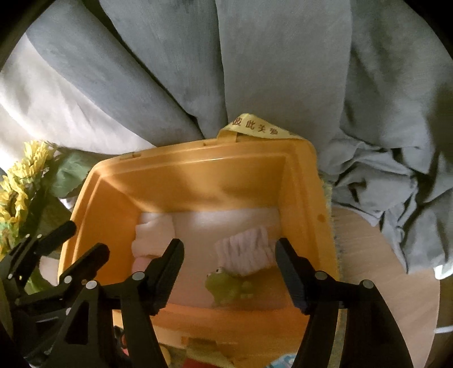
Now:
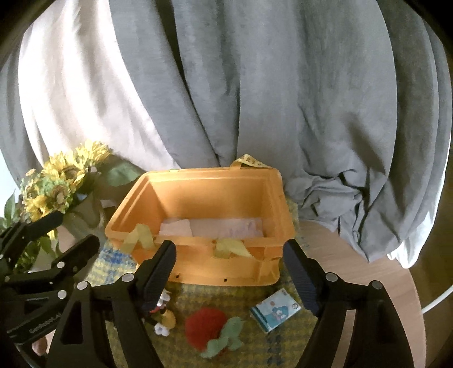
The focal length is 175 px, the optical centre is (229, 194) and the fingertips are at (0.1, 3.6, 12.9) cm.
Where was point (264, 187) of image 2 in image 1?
[285, 167]
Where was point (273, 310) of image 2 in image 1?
[285, 359]
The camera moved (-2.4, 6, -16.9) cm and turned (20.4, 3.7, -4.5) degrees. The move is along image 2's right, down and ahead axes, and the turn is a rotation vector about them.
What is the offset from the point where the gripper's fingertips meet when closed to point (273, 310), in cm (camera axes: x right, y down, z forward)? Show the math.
In image 1: (285, 359)
Lens distortion: too large to triangulate
Depth ~ 22.7 cm
Right of the camera ~ 7.0 cm
Down from the camera ~ 18.4 cm
From the fingertips = (right, down, depth) - fingertips = (7.0, 18.4, 22.7) - (0.1, 3.6, 12.9) = (6.9, 14.8, 9.8) cm
Between the fingers? no
